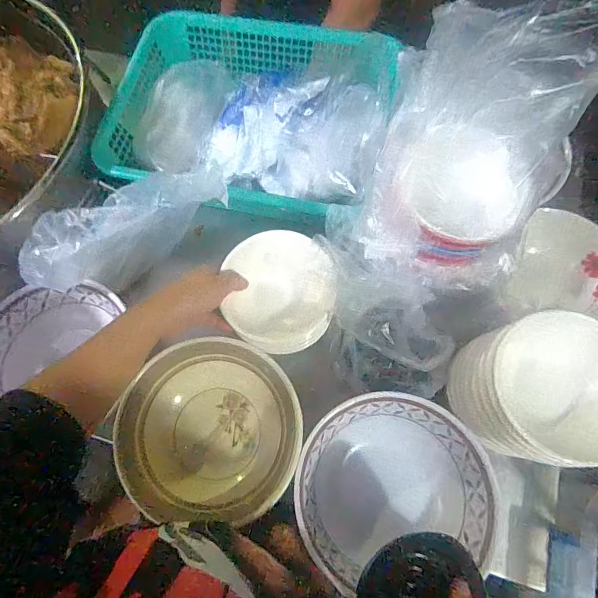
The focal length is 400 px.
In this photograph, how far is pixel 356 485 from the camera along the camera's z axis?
0.453 m

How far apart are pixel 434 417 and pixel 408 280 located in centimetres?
15.2

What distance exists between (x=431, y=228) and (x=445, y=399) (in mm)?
192

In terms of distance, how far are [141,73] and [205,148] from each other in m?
0.146

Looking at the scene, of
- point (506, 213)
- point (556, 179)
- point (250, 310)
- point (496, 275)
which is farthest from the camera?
point (556, 179)

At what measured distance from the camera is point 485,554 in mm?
396

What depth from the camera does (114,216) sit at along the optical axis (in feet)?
1.416

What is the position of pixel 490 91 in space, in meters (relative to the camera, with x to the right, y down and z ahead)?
(0.152, -0.167, 0.330)

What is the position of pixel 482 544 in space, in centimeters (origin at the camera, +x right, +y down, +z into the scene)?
(17.8, 24.0, 40.1)

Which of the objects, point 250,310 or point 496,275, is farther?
point 250,310

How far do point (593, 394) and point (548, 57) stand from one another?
28.2cm

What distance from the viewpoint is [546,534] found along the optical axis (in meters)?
0.451

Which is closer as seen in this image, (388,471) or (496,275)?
(496,275)

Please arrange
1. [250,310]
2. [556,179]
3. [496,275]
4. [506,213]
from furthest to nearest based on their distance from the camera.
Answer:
[556,179] > [250,310] > [496,275] > [506,213]

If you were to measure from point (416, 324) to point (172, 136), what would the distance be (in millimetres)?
414

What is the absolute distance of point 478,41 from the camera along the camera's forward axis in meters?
0.328

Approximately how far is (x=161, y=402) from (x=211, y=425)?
6.6 centimetres

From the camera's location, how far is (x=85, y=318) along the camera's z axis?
500 millimetres

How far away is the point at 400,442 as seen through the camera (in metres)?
0.464

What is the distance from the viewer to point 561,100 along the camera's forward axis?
329mm

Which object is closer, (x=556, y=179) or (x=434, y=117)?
(x=434, y=117)

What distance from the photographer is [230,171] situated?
55.3 centimetres

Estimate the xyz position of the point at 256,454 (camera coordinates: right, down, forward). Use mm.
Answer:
(-51, 181, 462)
